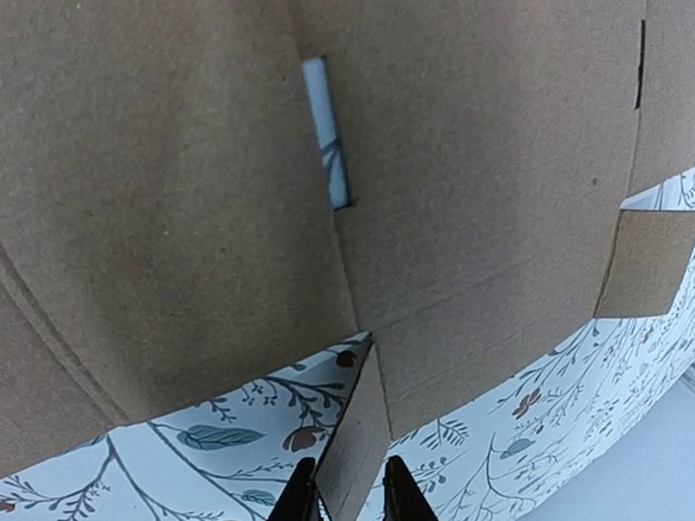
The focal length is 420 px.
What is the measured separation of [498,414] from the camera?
16.9 centimetres

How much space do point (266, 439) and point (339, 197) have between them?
0.238 feet

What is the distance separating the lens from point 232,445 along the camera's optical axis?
0.107 metres

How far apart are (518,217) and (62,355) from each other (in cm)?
11.6

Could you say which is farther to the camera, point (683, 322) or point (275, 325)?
point (683, 322)

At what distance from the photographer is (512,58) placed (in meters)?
0.082

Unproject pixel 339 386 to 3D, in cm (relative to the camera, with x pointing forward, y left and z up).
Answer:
(11.1, 0.2, -3.4)

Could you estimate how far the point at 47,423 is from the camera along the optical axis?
77mm

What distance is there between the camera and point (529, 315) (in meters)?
0.137

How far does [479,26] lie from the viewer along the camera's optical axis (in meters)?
0.075

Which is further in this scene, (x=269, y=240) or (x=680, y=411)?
(x=680, y=411)

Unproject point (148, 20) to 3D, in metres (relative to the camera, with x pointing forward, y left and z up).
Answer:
(0.052, 0.030, 0.036)

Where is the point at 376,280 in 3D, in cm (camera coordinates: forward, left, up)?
(9.7, -0.7, -0.5)

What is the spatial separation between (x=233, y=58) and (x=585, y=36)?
3.49 inches

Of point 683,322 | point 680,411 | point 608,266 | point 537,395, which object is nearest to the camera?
point 608,266

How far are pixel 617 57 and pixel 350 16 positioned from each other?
3.38 inches

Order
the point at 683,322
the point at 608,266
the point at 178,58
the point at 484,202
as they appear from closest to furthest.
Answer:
the point at 178,58 < the point at 484,202 < the point at 608,266 < the point at 683,322

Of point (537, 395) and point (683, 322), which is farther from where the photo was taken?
point (683, 322)

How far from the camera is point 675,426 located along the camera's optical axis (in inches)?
16.85

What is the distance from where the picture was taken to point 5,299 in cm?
6.1

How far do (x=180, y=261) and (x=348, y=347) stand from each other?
4.9cm

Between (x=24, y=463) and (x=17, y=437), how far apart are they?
12mm

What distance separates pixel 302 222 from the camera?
0.267 feet
